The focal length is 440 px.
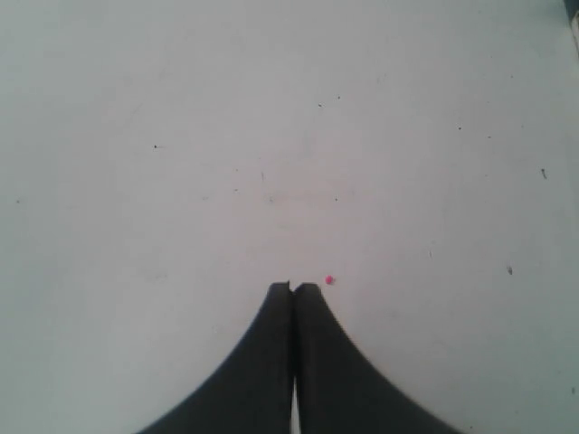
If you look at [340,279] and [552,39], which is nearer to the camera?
[340,279]

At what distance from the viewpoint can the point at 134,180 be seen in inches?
9.21

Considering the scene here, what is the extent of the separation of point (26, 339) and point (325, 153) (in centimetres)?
17.0

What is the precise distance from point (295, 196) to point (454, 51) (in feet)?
0.58

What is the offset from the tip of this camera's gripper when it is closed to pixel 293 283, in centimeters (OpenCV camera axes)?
(0.1, 0.9, 9.0)

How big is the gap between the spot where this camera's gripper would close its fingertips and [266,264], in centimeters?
9.5

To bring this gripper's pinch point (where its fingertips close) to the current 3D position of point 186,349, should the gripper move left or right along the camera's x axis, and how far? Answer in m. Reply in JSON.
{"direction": "left", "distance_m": 0.044}

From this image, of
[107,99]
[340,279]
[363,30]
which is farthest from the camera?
[363,30]

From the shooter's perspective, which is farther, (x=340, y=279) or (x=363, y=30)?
(x=363, y=30)

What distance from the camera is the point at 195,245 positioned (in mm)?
216

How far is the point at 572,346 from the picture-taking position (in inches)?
8.10

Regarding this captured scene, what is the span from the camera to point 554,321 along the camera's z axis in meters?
0.21

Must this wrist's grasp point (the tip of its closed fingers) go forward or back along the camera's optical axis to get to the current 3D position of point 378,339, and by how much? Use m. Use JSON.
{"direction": "forward", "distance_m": 0.079}

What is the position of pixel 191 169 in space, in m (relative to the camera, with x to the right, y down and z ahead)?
(-0.053, -0.015, 0.241)

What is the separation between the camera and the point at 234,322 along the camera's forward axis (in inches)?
7.73

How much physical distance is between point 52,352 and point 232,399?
0.486 ft

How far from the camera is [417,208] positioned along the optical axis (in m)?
0.24

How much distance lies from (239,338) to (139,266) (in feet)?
0.19

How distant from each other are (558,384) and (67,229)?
233 millimetres

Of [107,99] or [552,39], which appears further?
[552,39]

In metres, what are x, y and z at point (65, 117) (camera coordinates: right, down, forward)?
(-0.126, -0.045, 0.255)

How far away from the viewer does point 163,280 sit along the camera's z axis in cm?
20.4

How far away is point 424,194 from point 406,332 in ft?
0.26

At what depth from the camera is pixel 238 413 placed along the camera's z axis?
63mm

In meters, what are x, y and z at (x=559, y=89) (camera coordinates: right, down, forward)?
(0.186, -0.074, 0.309)

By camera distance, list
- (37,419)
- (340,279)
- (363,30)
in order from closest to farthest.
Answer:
(37,419)
(340,279)
(363,30)

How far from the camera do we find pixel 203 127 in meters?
0.26
